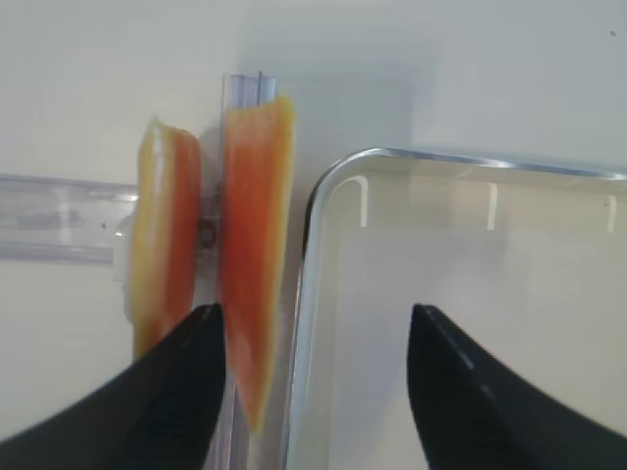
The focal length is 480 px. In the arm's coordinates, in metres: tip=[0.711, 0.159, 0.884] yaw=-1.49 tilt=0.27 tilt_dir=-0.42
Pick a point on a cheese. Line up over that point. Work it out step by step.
Cheese: at (257, 246)
Spot straight below the gripper: (287, 247)
Error right in the picture ≈ -0.015 m
Error up in the picture ≈ 0.019 m
Picture right, in the arm's axes = (cos(yaw), sin(yaw)) = (cos(-1.49), sin(-1.49)) = (0.081, -0.997)
Picture up, in the arm's axes = (-sin(yaw), cos(yaw)) = (0.997, 0.081)
Move = error right × picture right + error up × picture up = -0.015 × (0.081, -0.997) + 0.019 × (0.997, 0.081) = (0.018, 0.016) m
New position = tip + move = (0.711, 0.159) + (0.018, 0.016) = (0.729, 0.175) m
Length of the move = √(0.018² + 0.016²) = 0.024 m
Lined up before the move (within 0.02 m)? 0.024 ≥ 0.02, so no
